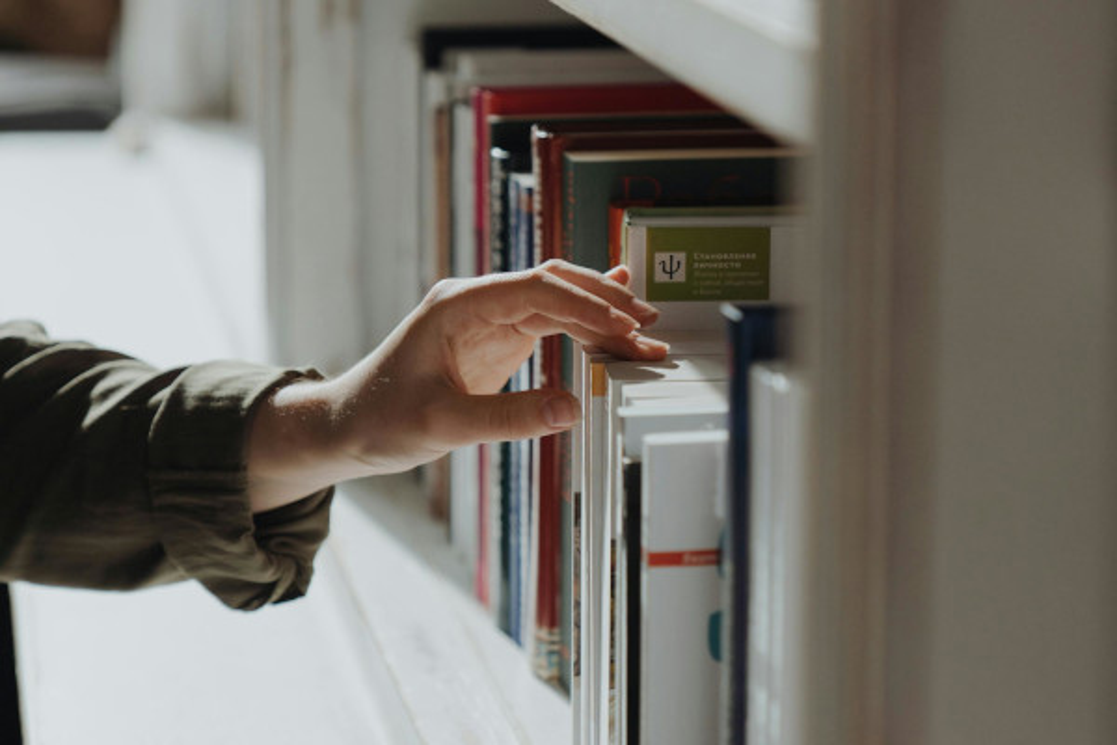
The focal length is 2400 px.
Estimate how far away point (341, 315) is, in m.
1.567
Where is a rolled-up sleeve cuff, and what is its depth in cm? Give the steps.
Location: (222, 490)
Edge pixels: (190, 367), (261, 604)
Apparent span = sqrt((261 - 190)^2 + (604 - 367)^2) = 247 px
Actual span ≈ 11.5 cm
Distance from the camera = focal length * actual span / apparent span = 2400 * 11.5 / 247 = 111.7 cm
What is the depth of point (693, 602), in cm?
88.7
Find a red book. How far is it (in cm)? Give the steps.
Location: (563, 107)
Edge pixels: (475, 161), (684, 86)
Apparent span = sqrt((684 - 475)^2 + (161 - 86)^2) = 222 px
Actual span ≈ 11.4 cm
Distance from the camera = focal length * actual span / apparent span = 2400 * 11.4 / 222 = 123.2 cm
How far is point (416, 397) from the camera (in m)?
1.054
